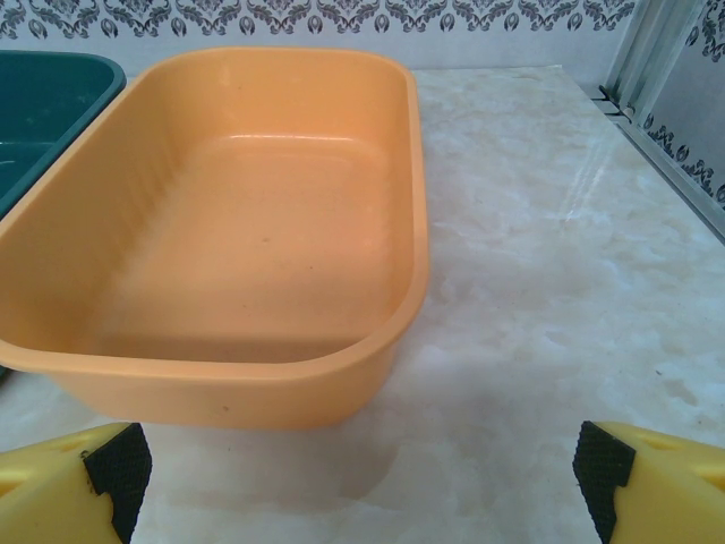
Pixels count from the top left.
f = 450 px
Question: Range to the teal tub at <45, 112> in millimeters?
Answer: 300

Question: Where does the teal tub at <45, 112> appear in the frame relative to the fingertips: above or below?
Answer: Above.

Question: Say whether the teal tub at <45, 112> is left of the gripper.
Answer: Yep.

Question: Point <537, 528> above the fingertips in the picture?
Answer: Nope.

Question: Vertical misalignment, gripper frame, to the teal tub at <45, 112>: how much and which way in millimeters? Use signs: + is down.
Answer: -42

